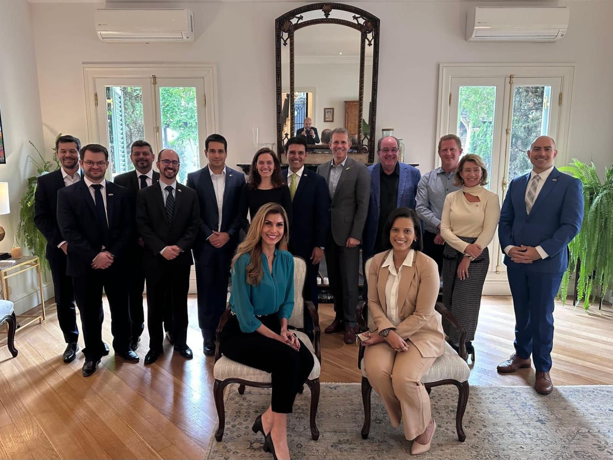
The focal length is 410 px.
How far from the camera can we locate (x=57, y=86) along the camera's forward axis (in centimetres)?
451

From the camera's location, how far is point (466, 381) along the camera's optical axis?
218 cm

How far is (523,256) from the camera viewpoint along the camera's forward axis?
8.76 feet

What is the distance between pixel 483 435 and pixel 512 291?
1.08m

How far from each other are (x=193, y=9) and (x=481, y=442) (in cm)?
466

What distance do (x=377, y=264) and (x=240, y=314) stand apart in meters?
0.81

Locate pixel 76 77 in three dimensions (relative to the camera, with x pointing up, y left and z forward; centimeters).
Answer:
(168, 254, 450)

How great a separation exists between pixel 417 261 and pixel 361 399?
1.02 m

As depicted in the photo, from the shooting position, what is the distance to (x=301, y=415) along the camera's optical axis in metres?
2.42

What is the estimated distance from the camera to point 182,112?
458cm

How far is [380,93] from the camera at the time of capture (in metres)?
4.50

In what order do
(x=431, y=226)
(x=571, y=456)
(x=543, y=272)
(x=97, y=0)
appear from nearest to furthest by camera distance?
(x=571, y=456)
(x=543, y=272)
(x=431, y=226)
(x=97, y=0)

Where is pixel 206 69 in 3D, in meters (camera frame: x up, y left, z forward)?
(1.76, 1.10, 4.46)

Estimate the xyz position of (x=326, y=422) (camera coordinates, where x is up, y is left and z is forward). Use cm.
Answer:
(-112, -12, 236)

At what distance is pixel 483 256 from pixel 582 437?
3.82 ft

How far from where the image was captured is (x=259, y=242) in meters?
2.28

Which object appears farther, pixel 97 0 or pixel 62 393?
pixel 97 0

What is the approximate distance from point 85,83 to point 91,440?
381cm

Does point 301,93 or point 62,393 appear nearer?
point 62,393

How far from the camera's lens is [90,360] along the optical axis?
9.72ft

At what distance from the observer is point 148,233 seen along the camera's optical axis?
2930 mm

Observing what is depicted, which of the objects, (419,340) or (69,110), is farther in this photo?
(69,110)

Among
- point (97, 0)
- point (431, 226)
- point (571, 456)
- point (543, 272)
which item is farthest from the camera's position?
point (97, 0)
